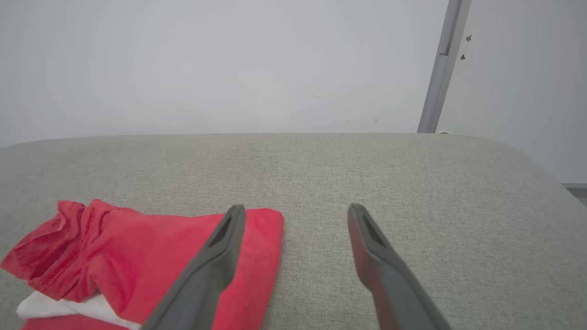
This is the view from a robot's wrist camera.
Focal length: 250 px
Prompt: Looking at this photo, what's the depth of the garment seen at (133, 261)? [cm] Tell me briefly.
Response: The range from the camera to the garment seen at (133, 261) is 18.1 centimetres.

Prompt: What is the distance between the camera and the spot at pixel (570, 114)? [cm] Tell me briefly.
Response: Measured from the camera, the spot at pixel (570, 114) is 58.5 centimetres away.

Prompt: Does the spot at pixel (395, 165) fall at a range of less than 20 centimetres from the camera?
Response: no

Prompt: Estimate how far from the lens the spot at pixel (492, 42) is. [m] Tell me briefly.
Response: The spot at pixel (492, 42) has a depth from the camera of 0.511 metres.

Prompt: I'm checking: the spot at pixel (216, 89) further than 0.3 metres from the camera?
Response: yes

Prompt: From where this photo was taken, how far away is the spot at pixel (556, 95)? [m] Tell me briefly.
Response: The camera is separated from the spot at pixel (556, 95) by 0.561 metres.

